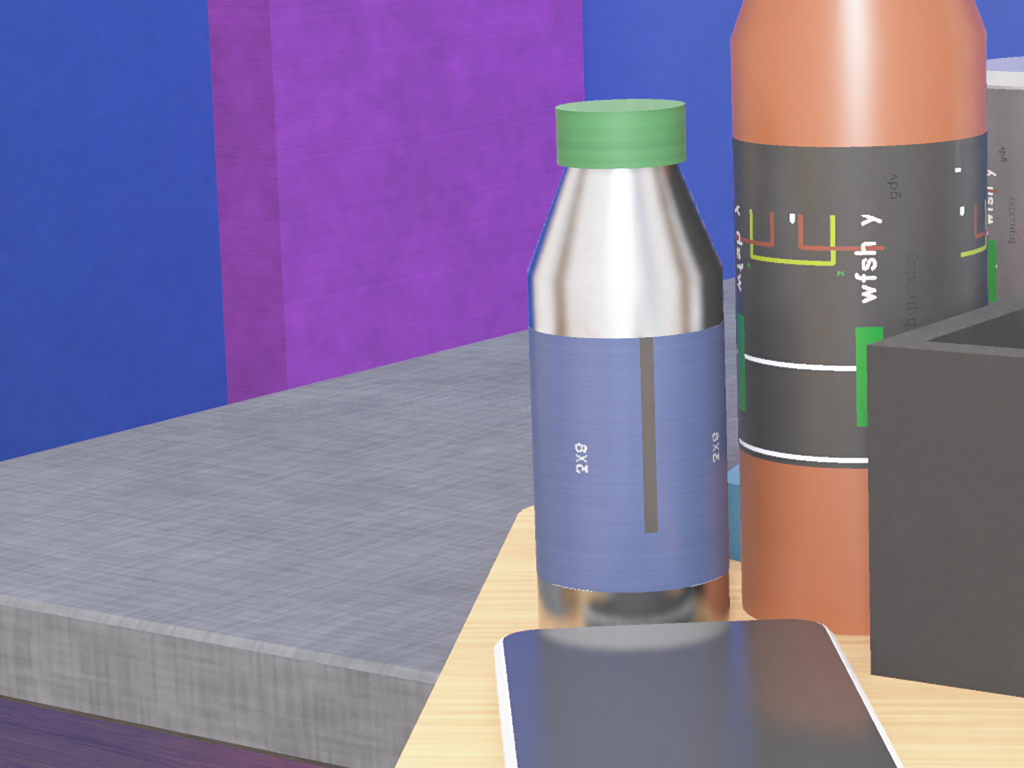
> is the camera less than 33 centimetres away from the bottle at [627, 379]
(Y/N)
N.
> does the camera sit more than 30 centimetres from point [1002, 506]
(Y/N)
Y.
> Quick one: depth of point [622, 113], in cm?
69.7 centimetres.
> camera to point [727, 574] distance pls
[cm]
72.6 centimetres.
